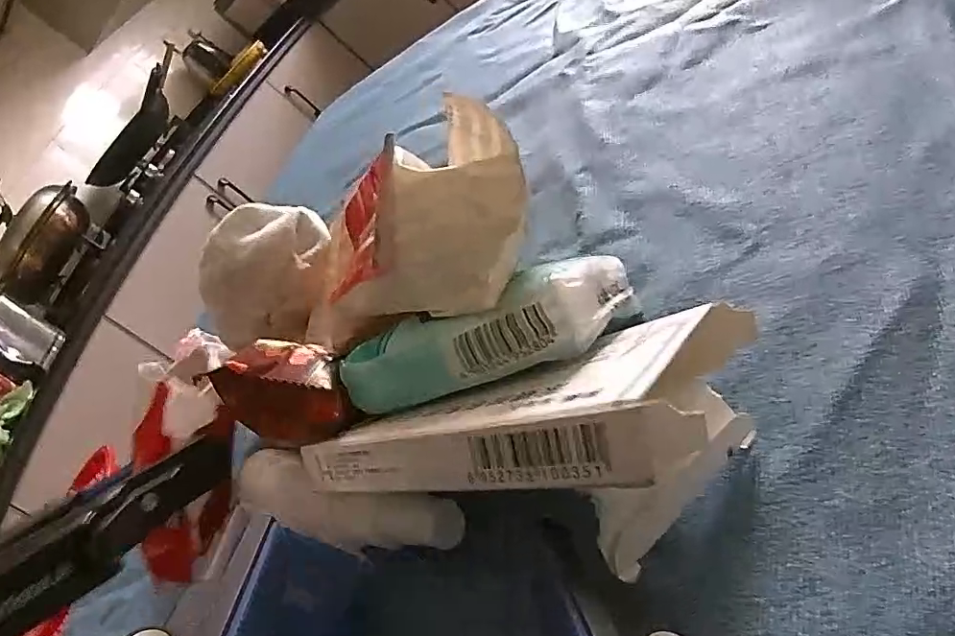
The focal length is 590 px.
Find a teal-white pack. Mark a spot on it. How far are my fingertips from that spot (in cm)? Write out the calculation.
Where the fingertips would meet: at (406, 539), depth: about 12.9 cm
Teal-white pack: at (554, 309), depth: about 12.7 cm
Forward = object depth - fingertip depth = 12.7 - 12.9 = -0.2 cm
Right of the fingertips: about 3.3 cm
Down from the fingertips: about -5.2 cm
Straight-line distance = sqrt(forward^2 + right^2 + down^2) = sqrt((-0.2)^2 + 3.3^2 + (-5.2)^2) = 6.2 cm
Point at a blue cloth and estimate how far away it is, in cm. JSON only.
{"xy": [869, 92], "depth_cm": 12.8}
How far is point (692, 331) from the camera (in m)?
0.10
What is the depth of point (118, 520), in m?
0.16
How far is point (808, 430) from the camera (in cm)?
10.7
